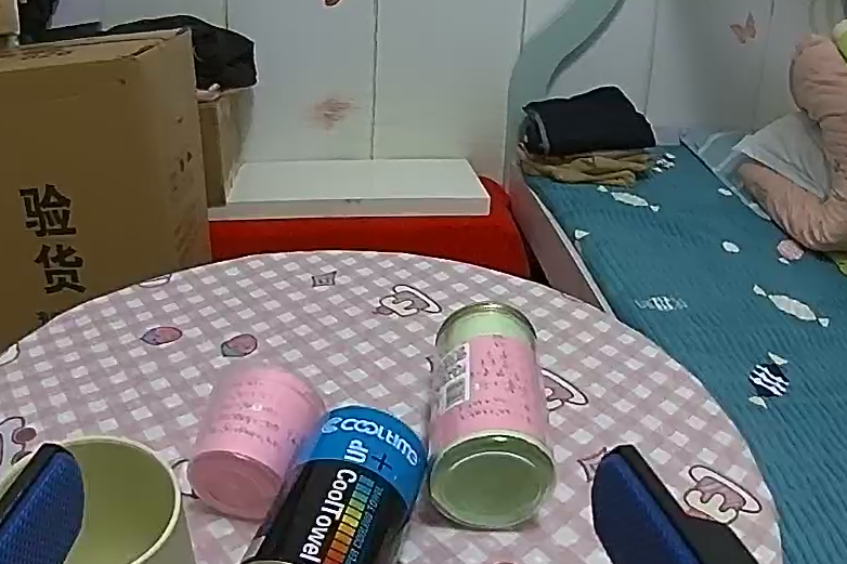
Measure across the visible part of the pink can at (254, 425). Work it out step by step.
Real size ≈ 8.9 cm
Endpoints: (208, 504), (287, 369)
Size in pixels = √((287 − 208)² + (504 − 369)²) = 156 px
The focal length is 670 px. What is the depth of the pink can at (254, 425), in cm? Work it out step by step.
Distance = focal length × real size / size in pixels = 670 × 8.9 / 156 = 38.2 cm
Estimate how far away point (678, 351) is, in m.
0.953
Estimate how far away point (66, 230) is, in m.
1.178
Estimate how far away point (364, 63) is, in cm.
175.1
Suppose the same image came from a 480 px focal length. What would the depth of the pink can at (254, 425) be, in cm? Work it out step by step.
Distance = focal length × real size / size in pixels = 480 × 8.9 / 156 = 27.4 cm
